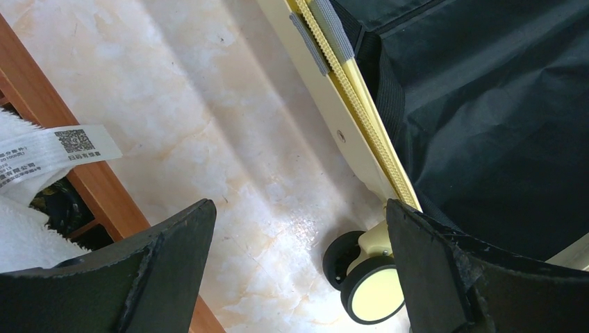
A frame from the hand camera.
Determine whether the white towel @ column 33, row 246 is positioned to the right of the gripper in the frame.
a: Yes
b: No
b
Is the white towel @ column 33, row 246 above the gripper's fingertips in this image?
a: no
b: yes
a
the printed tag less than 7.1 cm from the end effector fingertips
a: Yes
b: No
b
